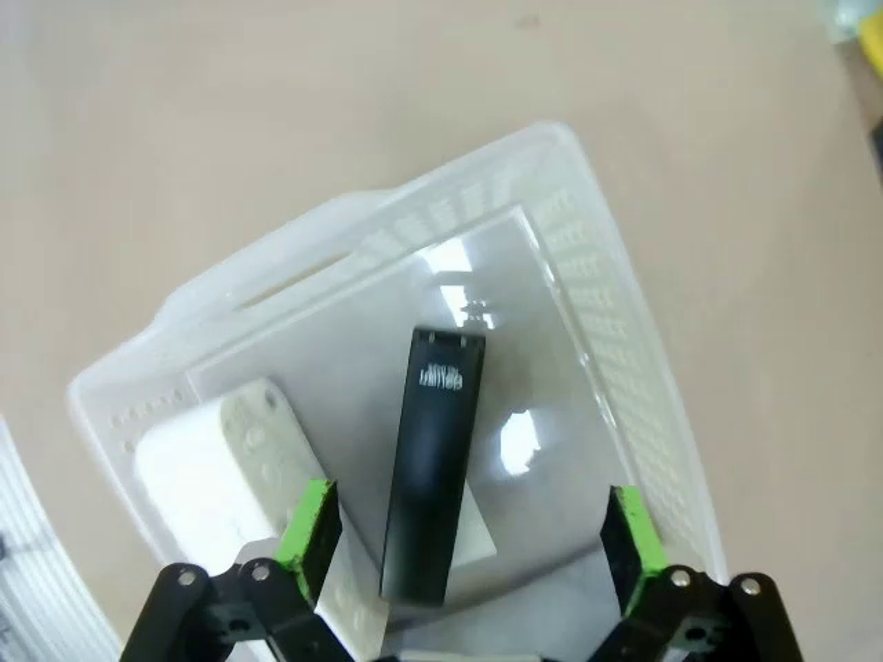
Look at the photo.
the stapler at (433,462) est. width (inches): 1.1
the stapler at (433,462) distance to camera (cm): 19.2
